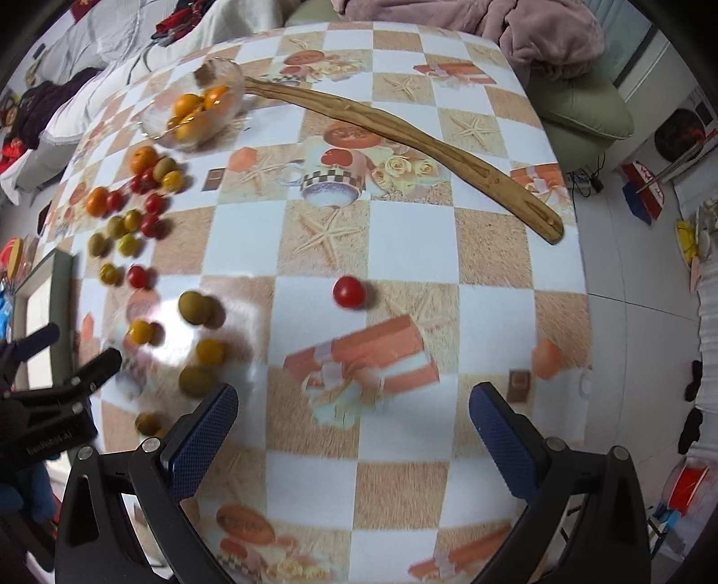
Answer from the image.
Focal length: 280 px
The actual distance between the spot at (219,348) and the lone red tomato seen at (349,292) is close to 0.10 meters.
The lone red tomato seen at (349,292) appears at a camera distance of 0.17 meters.
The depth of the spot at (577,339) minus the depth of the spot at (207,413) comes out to 0.09 meters.
